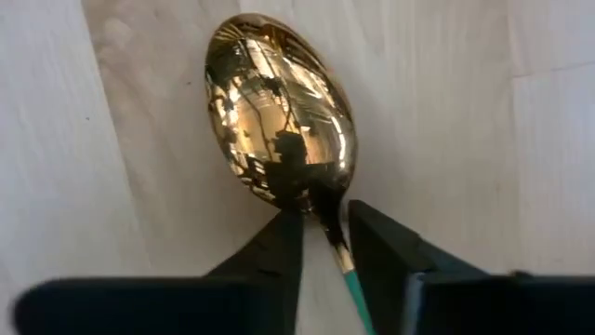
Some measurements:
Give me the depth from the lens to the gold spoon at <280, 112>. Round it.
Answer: 3 inches
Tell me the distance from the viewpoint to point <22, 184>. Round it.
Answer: 4 inches
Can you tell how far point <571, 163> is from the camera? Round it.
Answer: 5 inches
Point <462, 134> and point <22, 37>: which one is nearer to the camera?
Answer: point <22, 37>
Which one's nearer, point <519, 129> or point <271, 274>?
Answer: point <271, 274>
